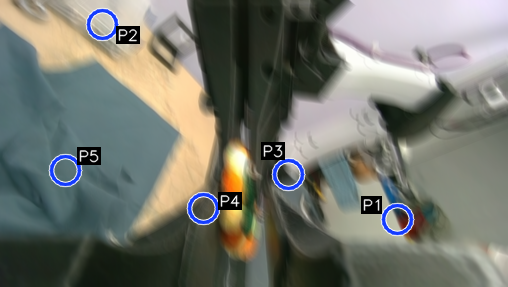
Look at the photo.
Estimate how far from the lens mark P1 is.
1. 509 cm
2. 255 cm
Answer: 2
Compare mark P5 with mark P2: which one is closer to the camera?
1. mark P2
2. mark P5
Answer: 2
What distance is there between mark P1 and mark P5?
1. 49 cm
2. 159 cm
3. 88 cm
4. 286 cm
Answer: 4
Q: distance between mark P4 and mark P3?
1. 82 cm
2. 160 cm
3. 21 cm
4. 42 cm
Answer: 4
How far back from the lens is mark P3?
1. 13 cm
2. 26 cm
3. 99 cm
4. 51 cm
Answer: 4
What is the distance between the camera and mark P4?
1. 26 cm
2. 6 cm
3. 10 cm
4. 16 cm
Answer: 3
